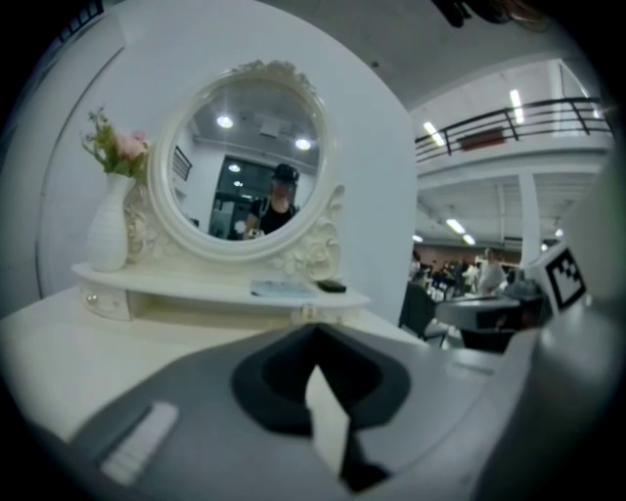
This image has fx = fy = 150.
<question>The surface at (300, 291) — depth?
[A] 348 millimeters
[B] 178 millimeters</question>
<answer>A</answer>
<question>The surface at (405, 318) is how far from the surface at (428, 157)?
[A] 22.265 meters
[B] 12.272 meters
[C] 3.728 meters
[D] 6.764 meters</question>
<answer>C</answer>
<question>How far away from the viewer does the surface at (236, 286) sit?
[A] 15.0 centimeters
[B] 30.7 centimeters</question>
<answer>B</answer>
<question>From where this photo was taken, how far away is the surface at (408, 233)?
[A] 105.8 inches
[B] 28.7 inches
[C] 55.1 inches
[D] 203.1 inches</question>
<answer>B</answer>
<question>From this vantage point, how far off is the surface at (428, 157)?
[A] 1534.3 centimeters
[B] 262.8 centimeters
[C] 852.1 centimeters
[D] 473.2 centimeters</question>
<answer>B</answer>
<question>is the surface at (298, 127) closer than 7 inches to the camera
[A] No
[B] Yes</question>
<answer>A</answer>
